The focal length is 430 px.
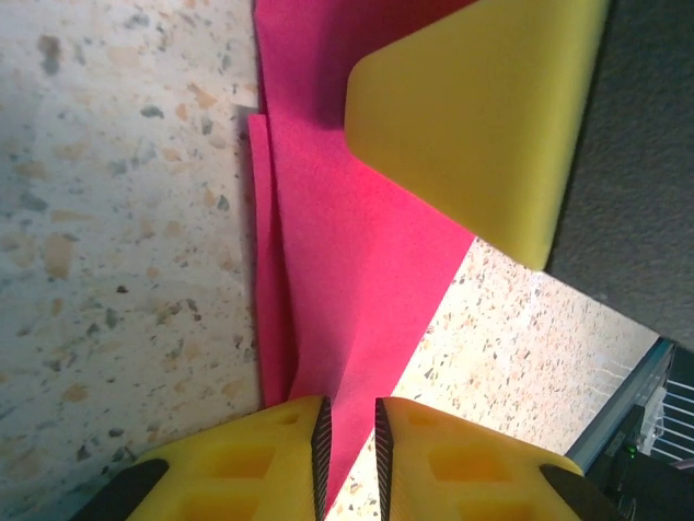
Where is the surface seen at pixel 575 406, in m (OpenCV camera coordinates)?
(0.145, 0.093, 0.268)

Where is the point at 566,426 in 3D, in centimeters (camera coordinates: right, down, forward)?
(13.6, 10.3, 26.2)

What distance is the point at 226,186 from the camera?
0.070m

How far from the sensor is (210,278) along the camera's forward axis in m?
0.072

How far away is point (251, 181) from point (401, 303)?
54mm

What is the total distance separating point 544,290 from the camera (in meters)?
0.186

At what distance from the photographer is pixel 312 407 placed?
0.268 feet

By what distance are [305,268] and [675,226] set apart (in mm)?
58

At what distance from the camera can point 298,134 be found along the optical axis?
0.252ft

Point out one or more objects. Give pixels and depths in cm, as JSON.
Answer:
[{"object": "pink paper", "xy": [347, 271], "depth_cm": 9.3}]

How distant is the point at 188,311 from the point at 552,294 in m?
0.173

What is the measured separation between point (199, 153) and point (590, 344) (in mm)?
273

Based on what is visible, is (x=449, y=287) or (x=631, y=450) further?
(x=631, y=450)

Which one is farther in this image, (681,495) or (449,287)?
(681,495)

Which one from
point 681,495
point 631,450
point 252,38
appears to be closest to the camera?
point 252,38

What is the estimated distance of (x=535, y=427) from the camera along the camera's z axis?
216mm

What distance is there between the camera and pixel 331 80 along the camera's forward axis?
0.079 meters

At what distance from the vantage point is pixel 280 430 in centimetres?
7.3
